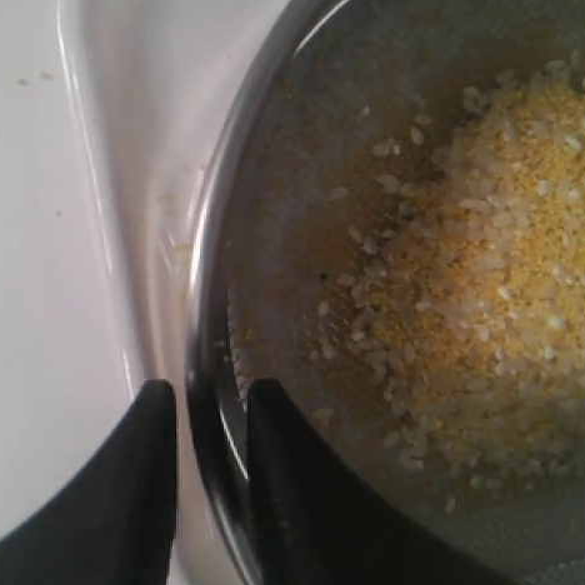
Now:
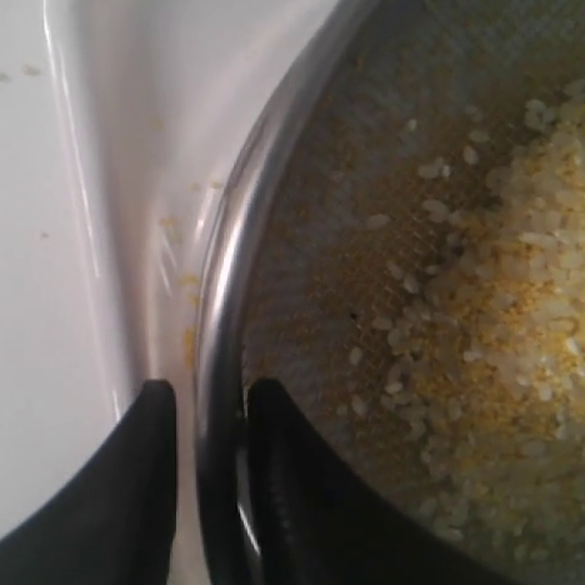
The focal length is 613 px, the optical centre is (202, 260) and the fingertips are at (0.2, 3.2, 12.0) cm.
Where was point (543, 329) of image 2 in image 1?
[480, 279]
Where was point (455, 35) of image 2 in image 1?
[402, 35]
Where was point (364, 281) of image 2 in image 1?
[330, 245]
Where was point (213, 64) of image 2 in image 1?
[199, 63]
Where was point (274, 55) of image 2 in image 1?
[251, 53]
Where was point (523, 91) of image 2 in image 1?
[460, 81]
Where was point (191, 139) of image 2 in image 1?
[182, 128]
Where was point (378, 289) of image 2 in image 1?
[342, 251]
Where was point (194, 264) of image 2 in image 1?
[187, 234]
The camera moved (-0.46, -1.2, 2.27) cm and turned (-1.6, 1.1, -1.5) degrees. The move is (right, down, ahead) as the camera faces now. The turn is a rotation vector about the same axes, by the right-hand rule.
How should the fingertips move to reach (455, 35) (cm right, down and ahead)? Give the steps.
In image 1: (402, 35)
Lens distortion: small
Corrected for the turn = (402, 35) rotated by (1.6, -1.1, 1.5) degrees = (397, 22)
Disparity in x = 397 − 455 = -58 px
Pixels from centre = 397 − 202 = 195 px
Depth = (focal length × move right − pixels from centre × move ahead) ÷ disparity = (613 × (-0.46) − 195 × 2.27) ÷ (-58) = (-281.98 − 442.65) ÷ (-58) = -724.63 ÷ (-58) = 12.5 cm
Right of the camera = (x − centre x) × depth ÷ focal length = (455 − 202) × 12.5 ÷ 613 = 5.2 cm
Down from the camera = (y − centre y) × depth ÷ focal length = (35 − 260) × 12.5 ÷ 613 = -4.6 cm
From the fingertips = (right, down, depth) − fingertips = (5.2, -4.6, 12.5) − (0.2, 3.2, 12.0) = (5.0, -7.8, 0.5) cm
Between the fingers? no
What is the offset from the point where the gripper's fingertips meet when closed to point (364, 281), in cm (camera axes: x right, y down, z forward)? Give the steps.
In image 1: (330, 245)
Lens distortion: small
Corrected for the turn = (330, 245) rotated by (1.6, -1.1, 1.5) degrees = (318, 231)
Disparity in y = 231 − 281 = -50 px
Pixels from centre = 231 − 260 = -29 px
Depth = (focal length × move down − pixels from centre × move ahead) ÷ disparity = (613 × (-1.2) − (-29) × 2.27) ÷ (-50) = (-735.6 − (-65.83)) ÷ (-50) = -669.77 ÷ (-50) = 13.4 cm
Right of the camera = (x − centre x) × depth ÷ focal length = (364 − 202) × 13.4 ÷ 613 = 3.5 cm
Down from the camera = (y − centre y) × depth ÷ focal length = (281 − 260) × 13.4 ÷ 613 = 0.5 cm
From the fingertips = (right, down, depth) − fingertips = (3.5, 0.5, 13.4) − (0.2, 3.2, 12.0) = (3.3, -2.7, 1.4) cm
Between the fingers? no
